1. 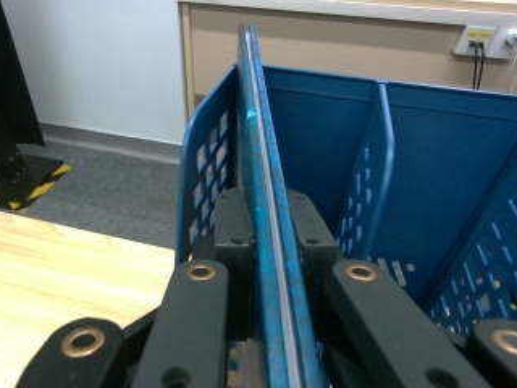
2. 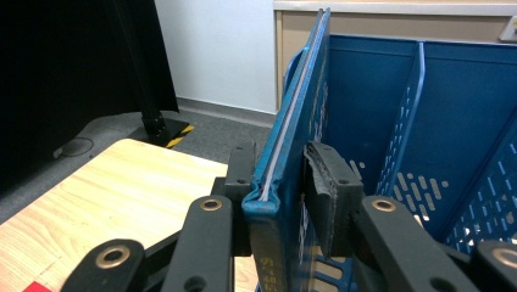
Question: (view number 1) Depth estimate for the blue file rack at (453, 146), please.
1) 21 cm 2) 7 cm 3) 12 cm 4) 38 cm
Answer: 1) 21 cm

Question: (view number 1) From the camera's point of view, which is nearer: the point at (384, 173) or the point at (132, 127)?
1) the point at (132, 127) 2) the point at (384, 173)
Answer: 2) the point at (384, 173)

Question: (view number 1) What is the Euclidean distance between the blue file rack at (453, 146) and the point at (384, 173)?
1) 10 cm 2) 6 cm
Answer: 1) 10 cm

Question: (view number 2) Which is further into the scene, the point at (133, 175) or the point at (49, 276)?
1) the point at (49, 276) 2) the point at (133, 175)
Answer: 2) the point at (133, 175)

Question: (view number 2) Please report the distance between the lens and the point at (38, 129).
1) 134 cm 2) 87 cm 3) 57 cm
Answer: 1) 134 cm

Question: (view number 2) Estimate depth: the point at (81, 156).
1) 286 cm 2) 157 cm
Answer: 2) 157 cm

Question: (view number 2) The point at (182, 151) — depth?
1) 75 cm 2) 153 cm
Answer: 2) 153 cm

